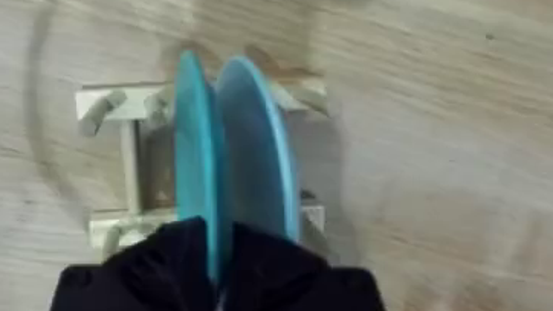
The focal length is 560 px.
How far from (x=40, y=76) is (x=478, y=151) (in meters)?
0.242

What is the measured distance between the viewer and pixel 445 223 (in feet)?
1.104

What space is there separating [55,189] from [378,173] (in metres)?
0.178

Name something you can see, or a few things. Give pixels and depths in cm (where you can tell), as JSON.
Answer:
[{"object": "turquoise-blue plate", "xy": [242, 142]}, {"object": "dish rack", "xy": [133, 165], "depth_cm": 29.2}]

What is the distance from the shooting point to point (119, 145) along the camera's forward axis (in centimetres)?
29.2

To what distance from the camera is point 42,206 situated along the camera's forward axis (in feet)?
0.950

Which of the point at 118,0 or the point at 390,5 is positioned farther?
the point at 390,5

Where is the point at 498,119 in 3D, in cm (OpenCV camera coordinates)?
(12.2, -1.9, 32.9)

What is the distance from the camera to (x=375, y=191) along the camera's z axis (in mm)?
324

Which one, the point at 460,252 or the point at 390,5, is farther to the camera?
the point at 460,252

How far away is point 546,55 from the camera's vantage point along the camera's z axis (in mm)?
326

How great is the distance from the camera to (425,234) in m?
0.336

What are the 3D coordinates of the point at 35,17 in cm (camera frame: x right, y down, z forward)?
(-11.9, -6.9, 27.1)

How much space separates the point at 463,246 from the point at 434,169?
0.171 feet

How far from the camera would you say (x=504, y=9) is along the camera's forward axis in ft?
1.037

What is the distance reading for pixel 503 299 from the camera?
0.355 m

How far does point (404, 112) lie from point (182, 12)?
13.0 centimetres

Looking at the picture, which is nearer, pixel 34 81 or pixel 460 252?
pixel 34 81
